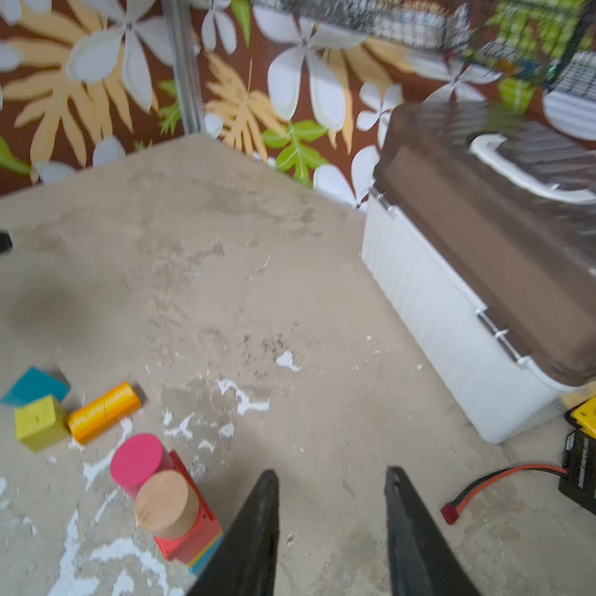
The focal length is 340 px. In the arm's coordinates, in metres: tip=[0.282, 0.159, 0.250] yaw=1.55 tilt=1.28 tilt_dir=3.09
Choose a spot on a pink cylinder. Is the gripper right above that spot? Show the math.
Pink cylinder: pixel (138, 462)
Spot straight below the gripper: below the image
Gap right in the image ≈ -0.105 m
Gap up in the image ≈ 0.051 m
Image right, in the arm's axes = (cos(yaw), sin(yaw)) = (cos(1.55), sin(1.55)) = (0.021, 1.000)
Image up, in the arm's axes = (-sin(yaw), cos(yaw)) = (-1.000, 0.021)
Move = gap right × image right + gap up × image up = -0.105 × (0.021, 1.000) + 0.051 × (-1.000, 0.021) = (-0.053, -0.104) m
Target = tip + move = (0.282, 0.159) + (-0.053, -0.104) = (0.229, 0.055) m
Length of the move = √((-0.053)² + (-0.104)²) = 0.117 m
Lined up (within 0.02 m)? 0.117 ≥ 0.02, so no
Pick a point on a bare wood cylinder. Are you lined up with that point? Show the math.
Bare wood cylinder: pixel (165, 503)
Spot straight below the gripper: below the image
Gap right in the image ≈ -0.081 m
Gap up in the image ≈ 0.028 m
Image right, in the arm's axes = (cos(yaw), sin(yaw)) = (cos(1.55), sin(1.55)) = (0.021, 1.000)
Image up, in the arm's axes = (-sin(yaw), cos(yaw)) = (-1.000, 0.021)
Move = gap right × image right + gap up × image up = -0.081 × (0.021, 1.000) + 0.028 × (-1.000, 0.021) = (-0.030, -0.080) m
Target = tip + move = (0.282, 0.159) + (-0.030, -0.080) = (0.252, 0.079) m
Length of the move = √((-0.030)² + (-0.080)²) = 0.085 m
Lined up (within 0.02 m)? 0.085 ≥ 0.02, so no
